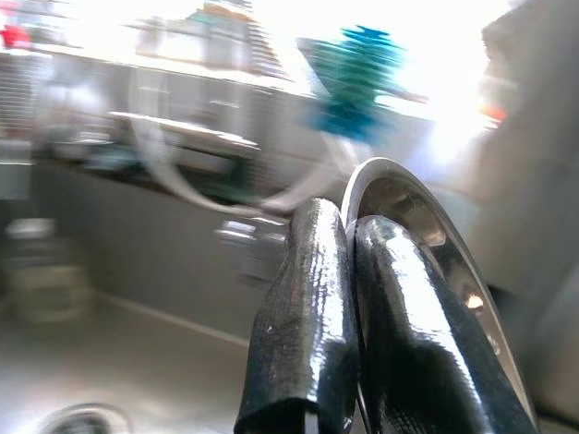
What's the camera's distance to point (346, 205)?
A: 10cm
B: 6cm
A: 10cm
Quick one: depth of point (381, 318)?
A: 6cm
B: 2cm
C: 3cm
A: 6cm
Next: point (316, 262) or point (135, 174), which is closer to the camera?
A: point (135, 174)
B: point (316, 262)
B: point (316, 262)
